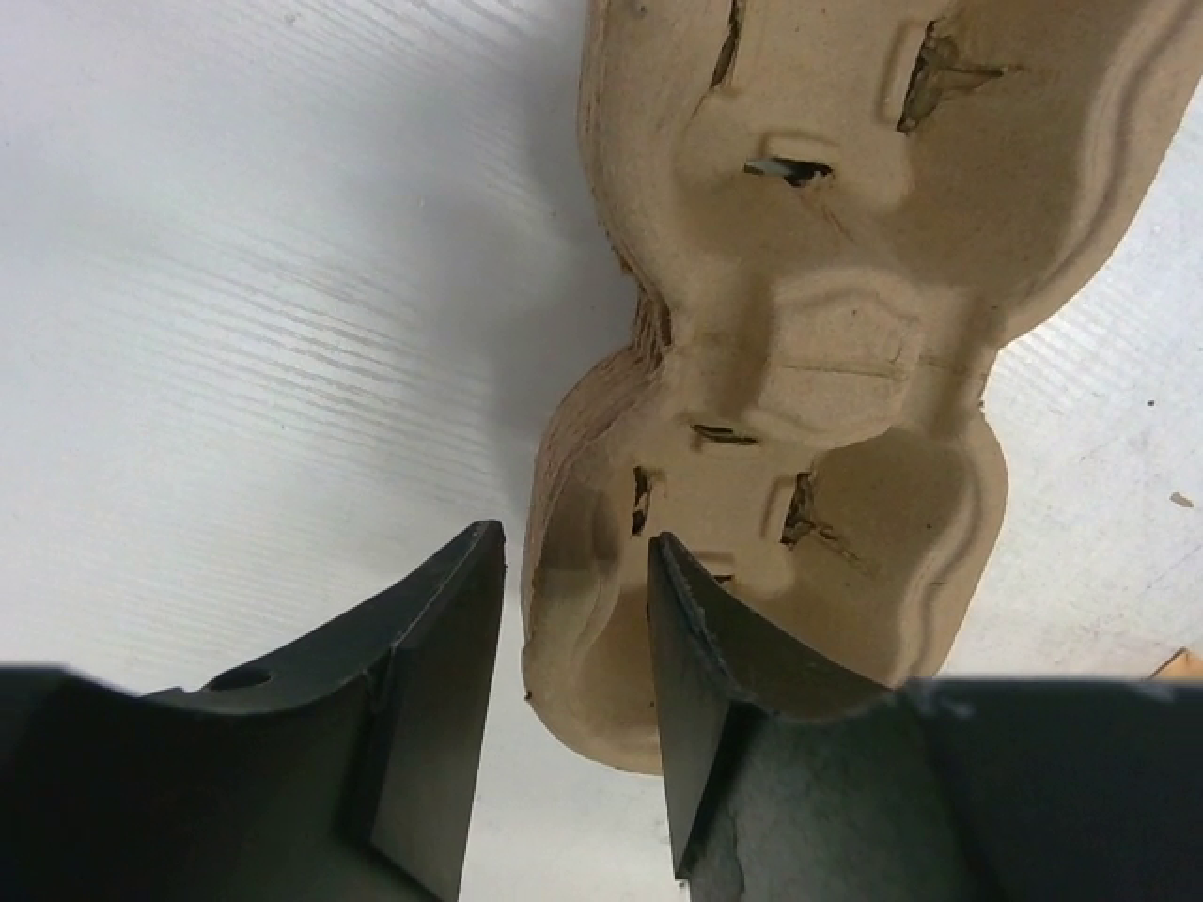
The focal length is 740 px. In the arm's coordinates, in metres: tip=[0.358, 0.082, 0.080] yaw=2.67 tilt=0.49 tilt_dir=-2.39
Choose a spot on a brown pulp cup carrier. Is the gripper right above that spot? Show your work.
Brown pulp cup carrier: pixel (850, 192)
Going straight down, the gripper lands at: (572, 544)
Offset right in the image ≈ 0.065 m
Offset up in the image ≈ 0.064 m
Image right, in the arm's axes = (cos(yaw), sin(yaw)) = (cos(2.67), sin(2.67)) = (-0.891, 0.454)
Image up, in the arm's axes = (-sin(yaw), cos(yaw)) = (-0.454, -0.891)
Move = offset right × image right + offset up × image up = 0.065 × (-0.891, 0.454) + 0.064 × (-0.454, -0.891) = (-0.087, -0.028) m
Goal = tip + move = (0.358, 0.082) + (-0.087, -0.028) = (0.271, 0.054) m
Distance to move = √((-0.087)² + (-0.028)²) = 0.091 m
Lined up (within 0.02 m)? 0.091 ≥ 0.02, so no
